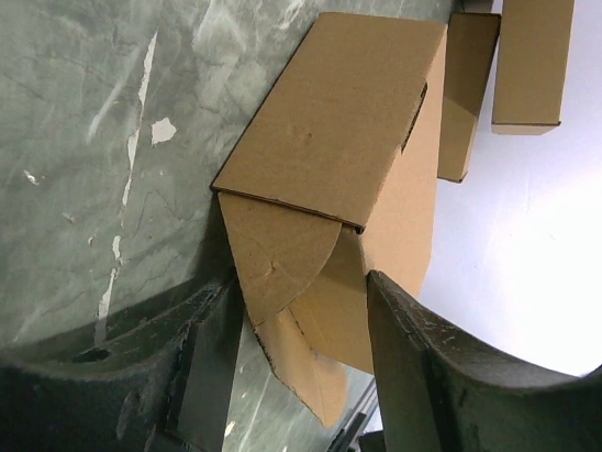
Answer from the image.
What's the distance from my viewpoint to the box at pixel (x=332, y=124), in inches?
5.4 in
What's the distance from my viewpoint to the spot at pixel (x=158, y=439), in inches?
3.0 in
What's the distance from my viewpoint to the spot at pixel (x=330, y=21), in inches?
6.6 in
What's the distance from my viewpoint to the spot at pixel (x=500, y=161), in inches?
26.0 in
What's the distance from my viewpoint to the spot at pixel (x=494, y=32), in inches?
17.7 in
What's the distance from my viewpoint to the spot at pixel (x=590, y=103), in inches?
24.1 in
